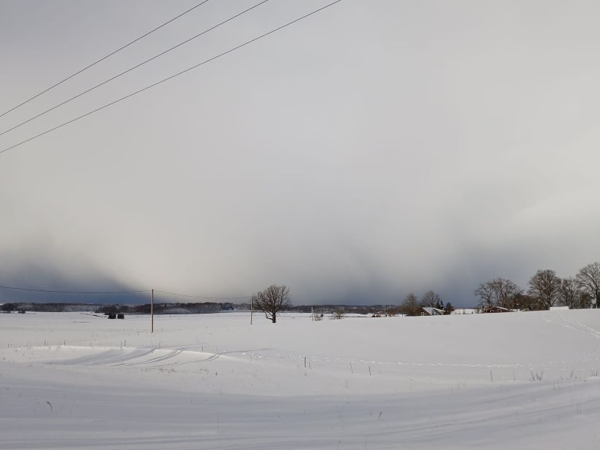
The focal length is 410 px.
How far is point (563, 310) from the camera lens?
64933mm

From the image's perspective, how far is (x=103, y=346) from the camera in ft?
128

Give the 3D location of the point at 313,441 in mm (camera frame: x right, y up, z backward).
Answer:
(229, -3794, -7263)

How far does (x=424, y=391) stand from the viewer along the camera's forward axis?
15.0 meters

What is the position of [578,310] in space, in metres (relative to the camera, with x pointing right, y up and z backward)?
(41.97, -12.89, -62.21)

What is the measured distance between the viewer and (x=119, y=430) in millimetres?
7716

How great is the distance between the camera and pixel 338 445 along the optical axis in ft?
22.6

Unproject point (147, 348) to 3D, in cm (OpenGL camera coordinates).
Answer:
(-1286, -1042, -3498)

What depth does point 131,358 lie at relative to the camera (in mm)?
30519

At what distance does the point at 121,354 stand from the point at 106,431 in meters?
27.5

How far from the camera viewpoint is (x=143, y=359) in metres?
29.8

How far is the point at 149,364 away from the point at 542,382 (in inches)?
878

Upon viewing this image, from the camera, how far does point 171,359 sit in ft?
96.2

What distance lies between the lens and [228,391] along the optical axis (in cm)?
1478
